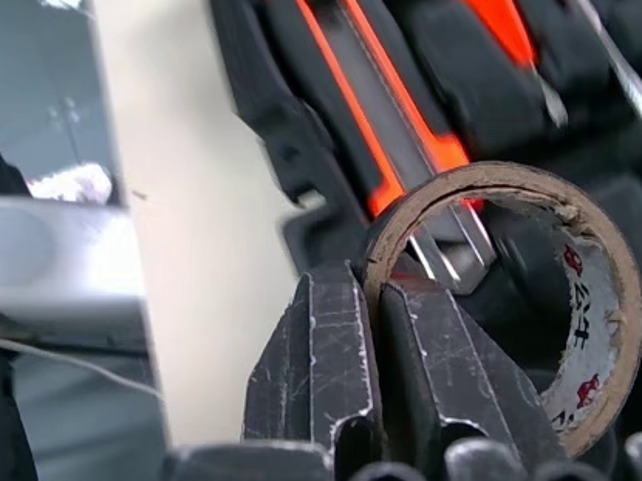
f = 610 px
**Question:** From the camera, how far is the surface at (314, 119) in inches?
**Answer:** ~6.3 inches.

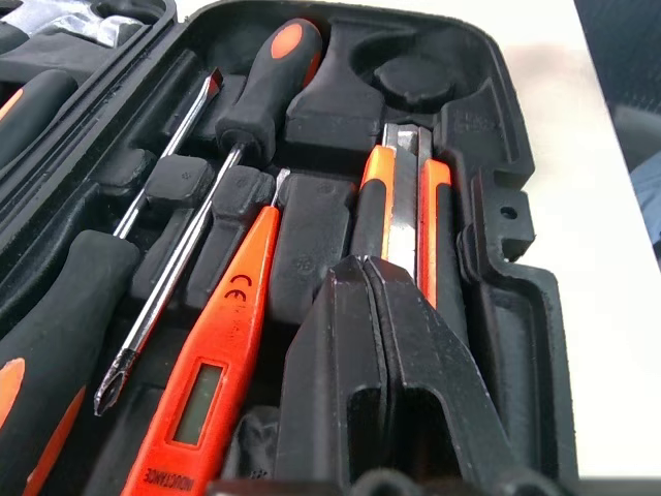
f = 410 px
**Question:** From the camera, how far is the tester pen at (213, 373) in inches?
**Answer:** ~3.6 inches.

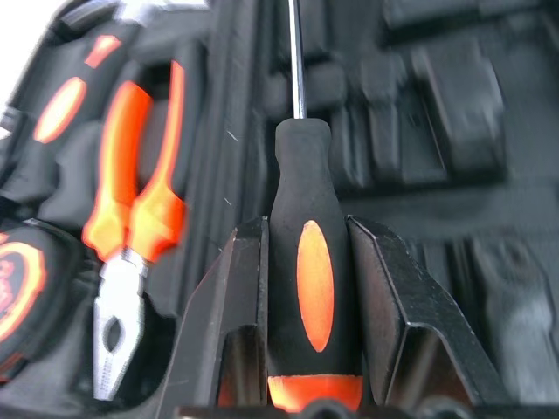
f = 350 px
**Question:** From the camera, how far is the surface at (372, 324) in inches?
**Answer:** ~2.7 inches.

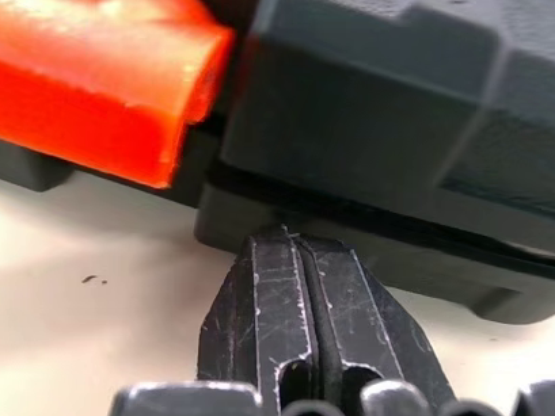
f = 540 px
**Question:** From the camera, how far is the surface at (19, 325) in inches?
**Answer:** ~3.9 inches.

